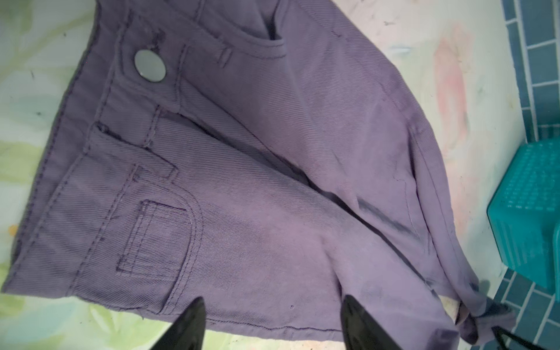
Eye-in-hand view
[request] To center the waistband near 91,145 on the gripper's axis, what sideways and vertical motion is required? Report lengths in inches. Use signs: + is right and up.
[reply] (-4.7, 2.1)
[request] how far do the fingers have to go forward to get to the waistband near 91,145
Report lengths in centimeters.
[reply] 6.9
